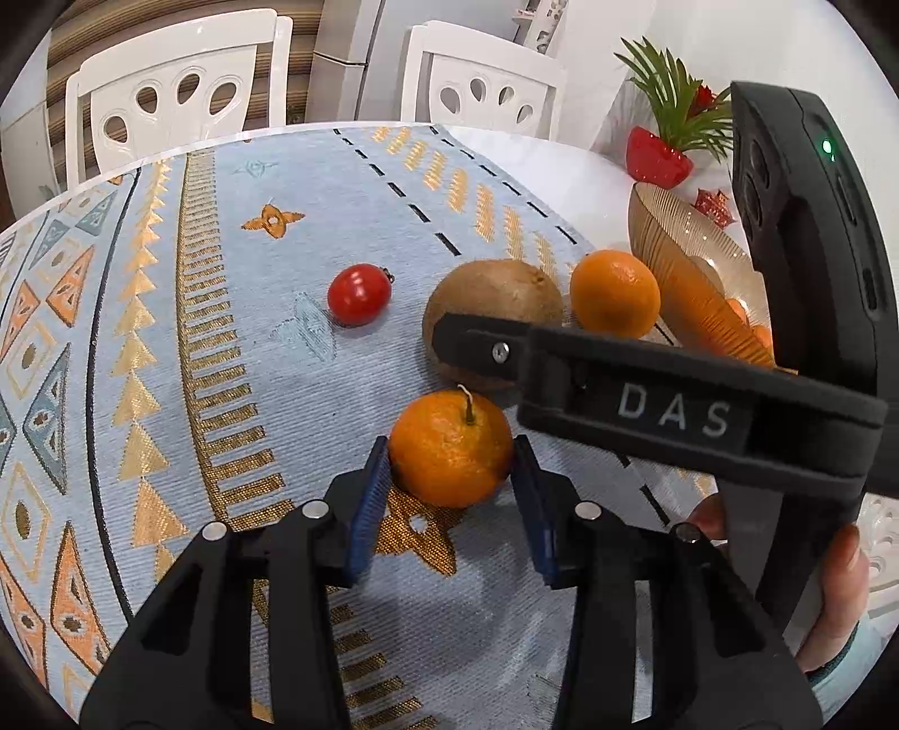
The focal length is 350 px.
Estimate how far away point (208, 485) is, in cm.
10.0
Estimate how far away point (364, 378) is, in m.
0.146
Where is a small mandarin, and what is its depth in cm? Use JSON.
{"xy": [451, 448], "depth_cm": 10.1}
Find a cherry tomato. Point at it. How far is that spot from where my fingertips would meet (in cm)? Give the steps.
Where the fingertips would meet: pixel (449, 451), depth ~ 13.1 cm
Cherry tomato: pixel (358, 292), depth ~ 14.7 cm
Ahead = object depth - fingertip depth = 14.7 - 13.1 = 1.6 cm
Right of the fingertips ~ -4.0 cm
Down from the fingertips ~ -6.5 cm
Straight-line distance = sqrt(ahead**2 + right**2 + down**2) = sqrt(1.6**2 + (-4.0)**2 + (-6.5)**2) = 7.8 cm
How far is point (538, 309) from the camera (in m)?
0.123
